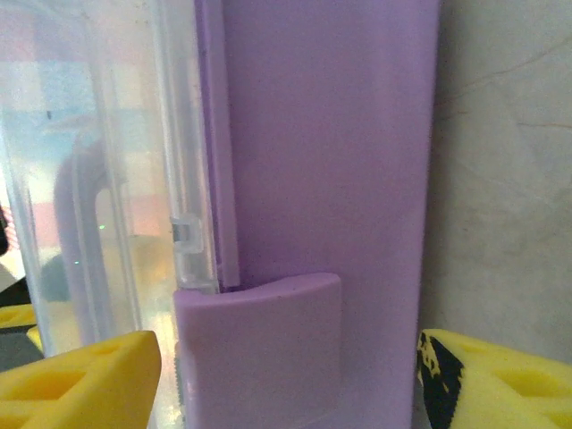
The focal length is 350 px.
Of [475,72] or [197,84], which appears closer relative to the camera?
[197,84]

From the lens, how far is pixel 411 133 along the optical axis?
10.4 centimetres

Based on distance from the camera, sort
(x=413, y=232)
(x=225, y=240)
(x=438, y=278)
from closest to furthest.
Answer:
(x=225, y=240)
(x=413, y=232)
(x=438, y=278)

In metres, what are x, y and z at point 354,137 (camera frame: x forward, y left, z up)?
(0.097, -0.020, 0.022)

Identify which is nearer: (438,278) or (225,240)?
(225,240)

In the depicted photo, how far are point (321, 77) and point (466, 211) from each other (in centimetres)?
6.6

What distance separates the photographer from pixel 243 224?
0.092 meters

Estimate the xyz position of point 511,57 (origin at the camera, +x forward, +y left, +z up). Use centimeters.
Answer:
(9.5, -6.3, 4.3)

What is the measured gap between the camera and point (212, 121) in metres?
0.083

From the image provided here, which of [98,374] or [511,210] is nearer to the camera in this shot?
[98,374]

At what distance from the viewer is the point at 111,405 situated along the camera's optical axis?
6.9cm

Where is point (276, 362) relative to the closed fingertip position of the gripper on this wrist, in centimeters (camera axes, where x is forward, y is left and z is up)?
(0.2, 0.3, -0.5)

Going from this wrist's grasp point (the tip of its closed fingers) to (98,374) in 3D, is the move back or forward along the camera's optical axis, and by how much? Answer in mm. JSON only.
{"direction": "back", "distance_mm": 26}

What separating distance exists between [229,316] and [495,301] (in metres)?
0.082

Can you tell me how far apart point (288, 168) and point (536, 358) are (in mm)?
69

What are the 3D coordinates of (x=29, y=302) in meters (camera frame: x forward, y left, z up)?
(0.203, 0.148, -0.051)

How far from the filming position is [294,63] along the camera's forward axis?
8.9 cm

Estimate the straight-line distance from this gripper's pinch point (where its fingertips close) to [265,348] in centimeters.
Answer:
0.6

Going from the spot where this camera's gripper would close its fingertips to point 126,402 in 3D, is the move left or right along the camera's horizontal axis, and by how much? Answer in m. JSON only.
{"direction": "left", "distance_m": 0.035}

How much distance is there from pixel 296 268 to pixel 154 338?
0.041 metres

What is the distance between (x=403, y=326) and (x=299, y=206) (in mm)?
58

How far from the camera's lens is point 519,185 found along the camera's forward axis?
0.097 meters

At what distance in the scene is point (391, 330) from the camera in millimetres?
116

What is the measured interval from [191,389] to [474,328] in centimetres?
9.3

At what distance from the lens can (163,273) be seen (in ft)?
0.329

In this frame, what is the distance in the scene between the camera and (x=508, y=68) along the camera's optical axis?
3.80 inches

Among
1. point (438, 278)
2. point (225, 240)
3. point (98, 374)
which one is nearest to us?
point (98, 374)
